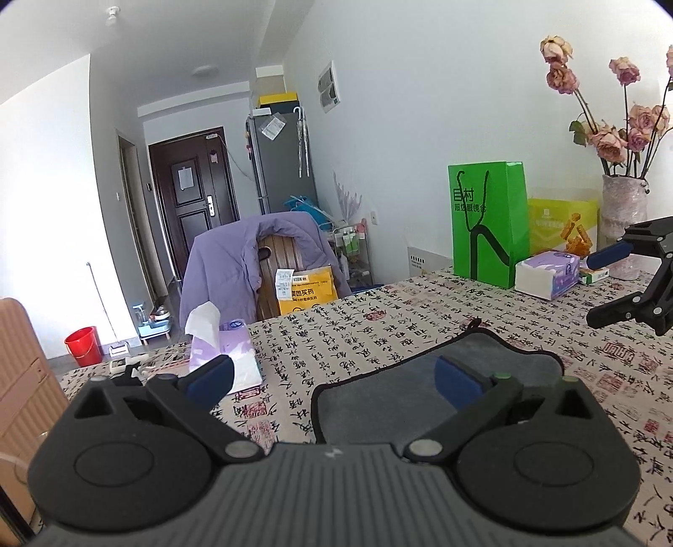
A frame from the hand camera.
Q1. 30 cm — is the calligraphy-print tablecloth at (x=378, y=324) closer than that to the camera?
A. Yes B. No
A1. B. No

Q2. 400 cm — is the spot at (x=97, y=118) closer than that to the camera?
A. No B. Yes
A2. B. Yes

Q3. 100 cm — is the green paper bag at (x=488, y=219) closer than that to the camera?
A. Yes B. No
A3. A. Yes

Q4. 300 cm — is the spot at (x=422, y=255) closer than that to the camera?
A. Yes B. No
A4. A. Yes

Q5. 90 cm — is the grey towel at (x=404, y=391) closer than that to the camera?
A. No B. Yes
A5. B. Yes

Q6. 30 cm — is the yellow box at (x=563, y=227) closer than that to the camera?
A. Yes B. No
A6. B. No

